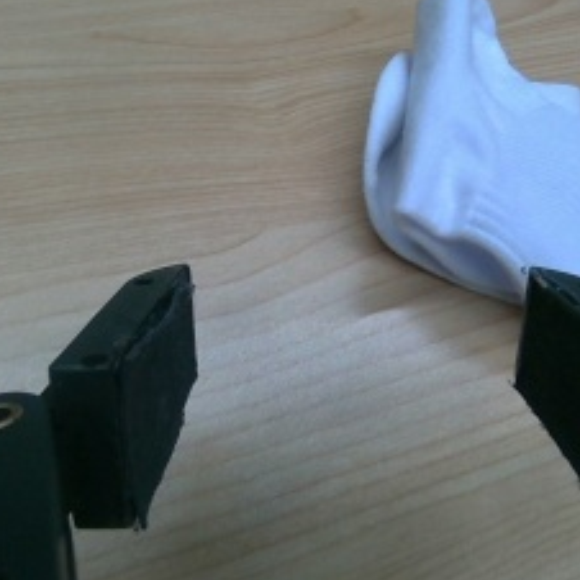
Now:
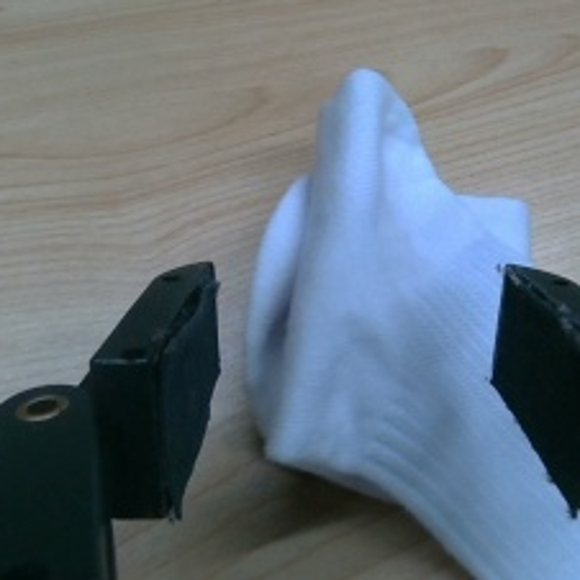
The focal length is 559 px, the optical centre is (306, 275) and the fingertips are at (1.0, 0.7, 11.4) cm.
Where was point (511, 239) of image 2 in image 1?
[572, 109]
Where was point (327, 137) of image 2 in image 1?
[426, 15]
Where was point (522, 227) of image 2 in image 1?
out of view
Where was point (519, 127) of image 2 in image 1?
[572, 49]
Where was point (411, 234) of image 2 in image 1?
[492, 91]
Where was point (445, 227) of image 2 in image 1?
[518, 94]
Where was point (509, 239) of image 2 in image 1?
[570, 109]
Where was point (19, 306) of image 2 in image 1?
[173, 142]
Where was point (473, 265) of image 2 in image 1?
[542, 119]
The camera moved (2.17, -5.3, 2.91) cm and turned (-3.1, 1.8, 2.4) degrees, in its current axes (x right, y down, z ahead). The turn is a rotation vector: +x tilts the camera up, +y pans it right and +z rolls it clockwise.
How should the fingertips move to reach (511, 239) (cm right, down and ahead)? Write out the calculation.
In image 1: (572, 109)
Lens distortion: small
Without the rotation = (572, 109) rotated by (3.1, -1.8, -2.4) degrees = (548, 67)
Disparity in y = 67 - 239 = -172 px
Pixels from centre = 67 - 275 = -208 px
Depth = (focal length * move down - pixels from centre * move ahead) / disparity = (559 * (-5.3) - (-208) * 2.91) / (-172) = (-2962.7 - (-605.28)) / (-172) = -2357.42 / (-172) = 13.7 cm
Right of the camera = (x - centre x) * depth / focal length = (511 - 306) * 13.7 / 559 = 5.0 cm
Down from the camera = (y - centre y) * depth / focal length = (239 - 275) * 13.7 / 559 = -0.9 cm
From the fingertips = (right, down, depth) - fingertips = (5.0, -0.9, 13.7) - (1.0, 0.7, 11.4) = (4.0, -1.6, 2.3) cm
Between the fingers? no
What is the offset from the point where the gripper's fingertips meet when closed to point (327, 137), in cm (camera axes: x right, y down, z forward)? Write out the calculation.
In image 1: (426, 15)
Lens distortion: small
Without the rotation = (426, 15) rotated by (3.1, -1.8, -2.4) degrees = (399, -26)
Disparity in y = -26 - 137 = -163 px
Pixels from centre = -26 - 275 = -301 px
Depth = (focal length * move down - pixels from centre * move ahead) / disparity = (559 * (-5.3) - (-301) * 2.91) / (-163) = (-2962.7 - (-875.91)) / (-163) = -2086.79 / (-163) = 12.8 cm
Right of the camera = (x - centre x) * depth / focal length = (327 - 306) * 12.8 / 559 = 0.5 cm
Down from the camera = (y - centre y) * depth / focal length = (137 - 275) * 12.8 / 559 = -3.2 cm
From the fingertips = (right, down, depth) - fingertips = (0.5, -3.2, 12.8) - (1.0, 0.7, 11.4) = (-0.5, -3.9, 1.4) cm
Between the fingers? no
